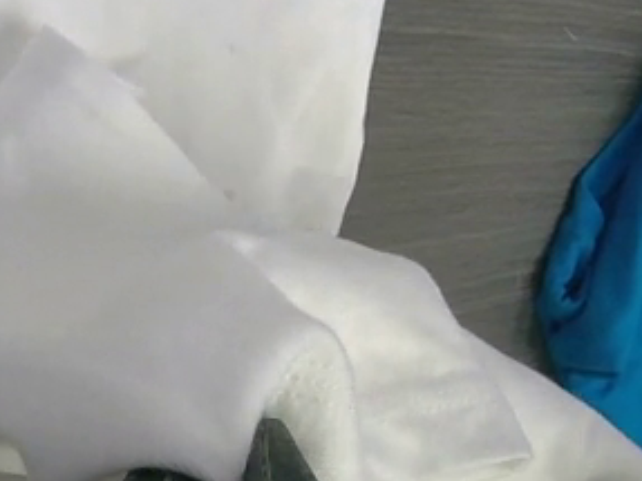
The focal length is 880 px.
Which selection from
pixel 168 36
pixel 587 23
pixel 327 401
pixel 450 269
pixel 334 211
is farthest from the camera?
pixel 587 23

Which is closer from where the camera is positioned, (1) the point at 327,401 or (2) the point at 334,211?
(1) the point at 327,401

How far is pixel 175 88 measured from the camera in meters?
0.27

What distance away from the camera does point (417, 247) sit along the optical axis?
14.65 inches

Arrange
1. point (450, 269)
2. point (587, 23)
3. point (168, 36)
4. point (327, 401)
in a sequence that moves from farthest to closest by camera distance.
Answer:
point (587, 23)
point (450, 269)
point (168, 36)
point (327, 401)

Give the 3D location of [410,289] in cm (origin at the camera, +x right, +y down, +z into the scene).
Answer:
(1.8, 1.1, 18.7)

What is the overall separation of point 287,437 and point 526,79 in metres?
0.31

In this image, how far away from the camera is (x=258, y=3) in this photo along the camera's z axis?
290mm

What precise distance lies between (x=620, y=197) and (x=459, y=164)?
111mm

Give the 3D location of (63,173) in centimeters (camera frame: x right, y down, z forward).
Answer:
(-6.4, -1.7, 21.7)

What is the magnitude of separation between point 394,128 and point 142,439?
9.63 inches

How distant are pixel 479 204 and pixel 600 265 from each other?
7.9 centimetres

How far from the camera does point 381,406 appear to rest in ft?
0.58

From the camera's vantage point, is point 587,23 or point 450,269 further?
point 587,23

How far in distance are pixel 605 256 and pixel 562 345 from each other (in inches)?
1.87

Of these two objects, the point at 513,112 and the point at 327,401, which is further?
the point at 513,112

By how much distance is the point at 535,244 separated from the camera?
1.427 ft

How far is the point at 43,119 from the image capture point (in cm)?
22.1

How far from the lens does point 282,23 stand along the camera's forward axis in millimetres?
299

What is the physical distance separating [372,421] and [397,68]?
0.653ft

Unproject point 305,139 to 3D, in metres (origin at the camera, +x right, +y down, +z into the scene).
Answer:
(-0.006, -0.035, 0.315)

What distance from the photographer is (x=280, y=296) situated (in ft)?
0.50

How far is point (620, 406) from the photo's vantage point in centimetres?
46.9
